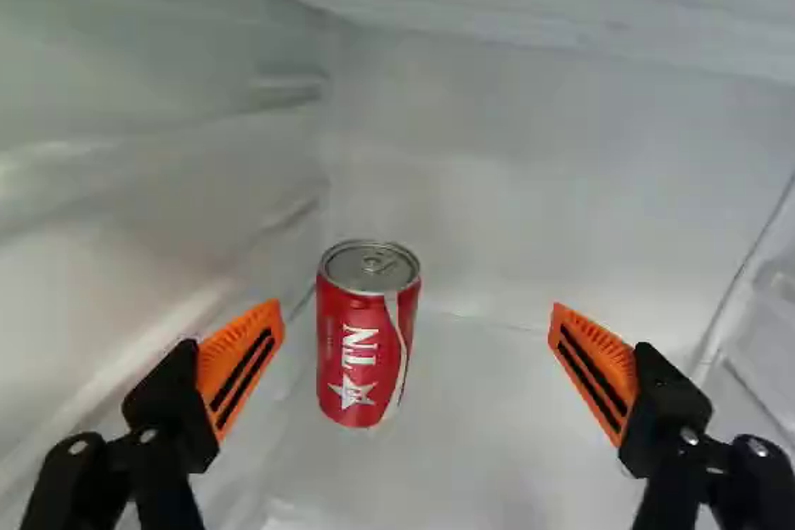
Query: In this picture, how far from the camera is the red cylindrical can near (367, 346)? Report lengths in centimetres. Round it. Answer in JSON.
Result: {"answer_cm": 17}
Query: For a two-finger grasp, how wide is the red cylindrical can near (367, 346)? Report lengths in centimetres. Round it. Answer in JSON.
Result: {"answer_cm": 5}
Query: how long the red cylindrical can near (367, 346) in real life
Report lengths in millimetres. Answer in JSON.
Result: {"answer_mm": 110}
